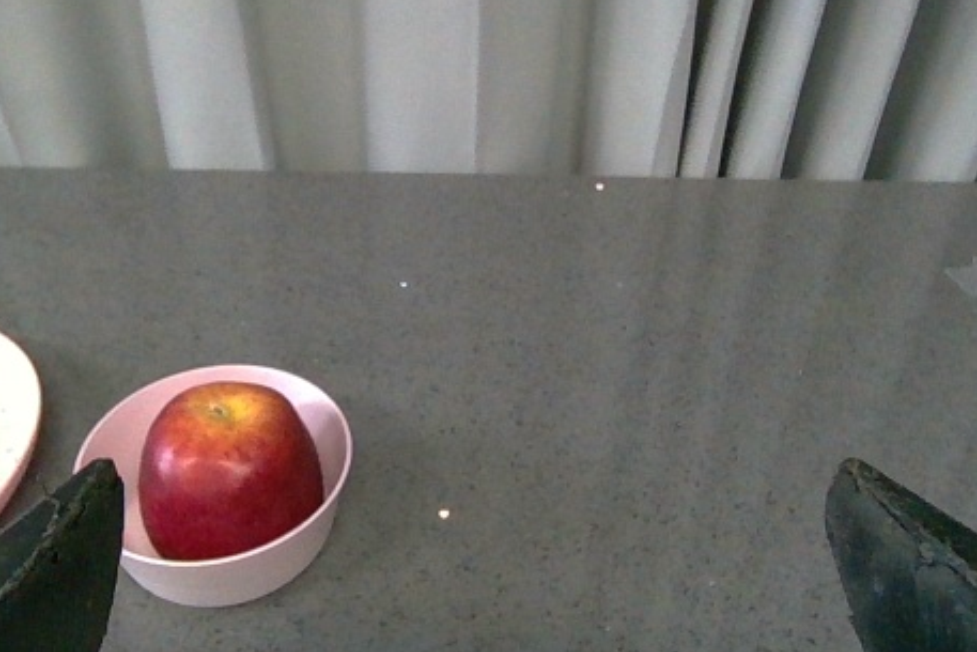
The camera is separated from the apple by 34.0 centimeters.
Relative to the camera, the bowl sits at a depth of 35.3 centimeters.
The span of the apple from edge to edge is 7.5 centimeters.
